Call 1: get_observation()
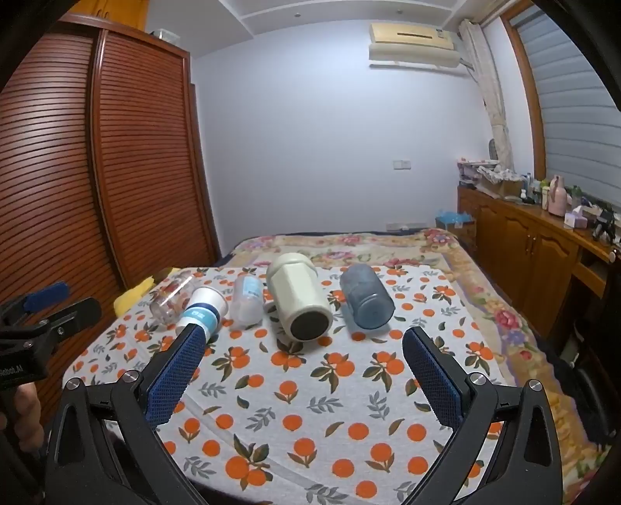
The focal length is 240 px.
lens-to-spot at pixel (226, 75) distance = 1.9 metres
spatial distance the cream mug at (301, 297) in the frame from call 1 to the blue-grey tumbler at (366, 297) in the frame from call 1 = 0.1 metres
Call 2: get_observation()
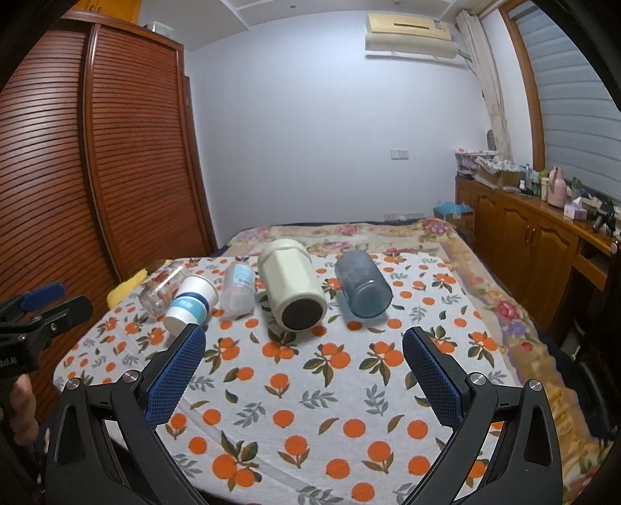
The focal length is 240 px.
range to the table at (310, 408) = 0.2 metres
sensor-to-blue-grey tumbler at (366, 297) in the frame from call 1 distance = 0.3 metres
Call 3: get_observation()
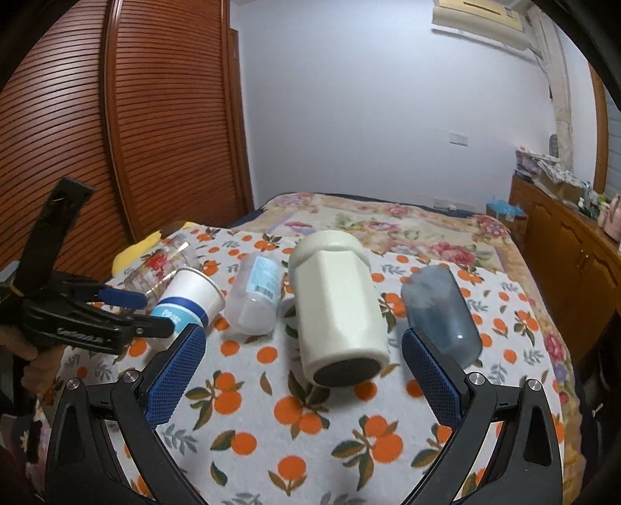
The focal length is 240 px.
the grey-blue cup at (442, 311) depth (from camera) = 0.2 metres
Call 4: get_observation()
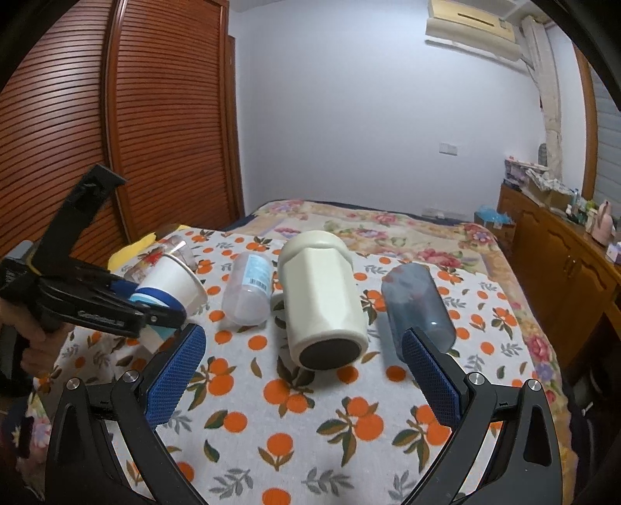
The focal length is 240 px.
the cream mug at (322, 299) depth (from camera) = 0.2 metres
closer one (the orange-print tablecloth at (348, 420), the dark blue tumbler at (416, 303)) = The orange-print tablecloth
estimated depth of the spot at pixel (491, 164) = 1.5 metres
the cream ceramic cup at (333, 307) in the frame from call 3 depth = 0.2 metres
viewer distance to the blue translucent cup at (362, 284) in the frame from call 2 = 0.3 metres
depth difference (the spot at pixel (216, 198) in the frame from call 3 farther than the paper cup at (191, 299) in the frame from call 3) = 0.9 metres
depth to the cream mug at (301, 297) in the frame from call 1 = 0.3 metres
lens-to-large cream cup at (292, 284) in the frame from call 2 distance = 0.3 metres
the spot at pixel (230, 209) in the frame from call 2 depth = 2.4 metres
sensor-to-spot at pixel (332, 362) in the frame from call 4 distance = 0.2 metres
